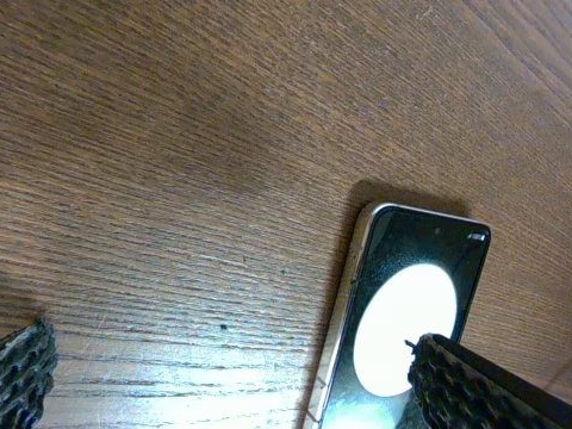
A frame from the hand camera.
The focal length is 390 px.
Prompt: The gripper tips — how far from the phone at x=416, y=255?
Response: around 3.4 in

